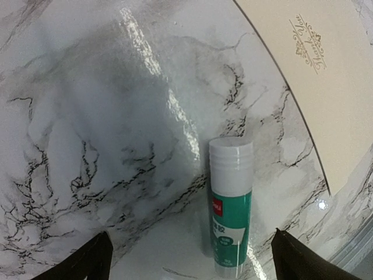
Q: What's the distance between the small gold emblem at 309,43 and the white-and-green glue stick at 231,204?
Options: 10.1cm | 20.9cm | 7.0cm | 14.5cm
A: 10.1cm
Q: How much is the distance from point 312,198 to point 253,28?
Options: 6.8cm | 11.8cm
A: 11.8cm
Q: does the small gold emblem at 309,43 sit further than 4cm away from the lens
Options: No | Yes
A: Yes
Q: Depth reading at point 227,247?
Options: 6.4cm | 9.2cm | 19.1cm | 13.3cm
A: 9.2cm
